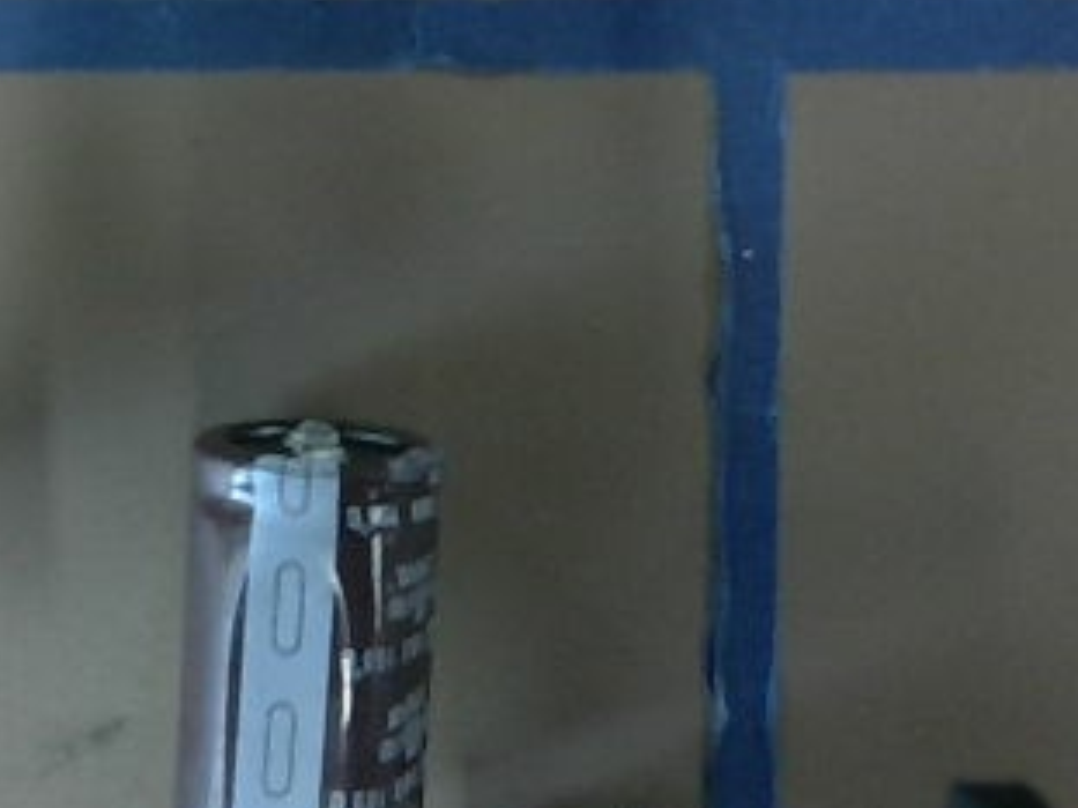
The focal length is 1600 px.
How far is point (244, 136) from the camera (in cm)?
20.4
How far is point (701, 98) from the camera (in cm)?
20.6
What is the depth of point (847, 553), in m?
0.210
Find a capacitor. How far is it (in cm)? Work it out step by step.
Position in the image: (317, 511)
Opposite edges: (186, 657), (429, 672)
Span in the image = sqrt((429 - 186)**2 + (672 - 657)**2) = 243 px
Actual span ~ 2.8 cm
Depth = focal length * actual span / span in the image = 1600 * 2.8 / 243 = 18.4 cm
